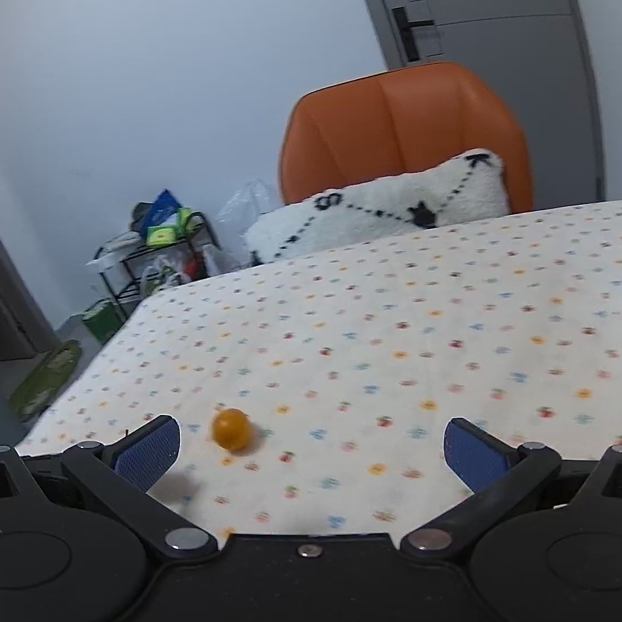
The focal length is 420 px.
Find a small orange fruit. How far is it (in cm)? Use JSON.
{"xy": [231, 429], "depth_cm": 22.6}
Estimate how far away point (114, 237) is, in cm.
209.6
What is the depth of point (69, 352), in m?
2.266
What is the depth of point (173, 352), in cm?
35.5
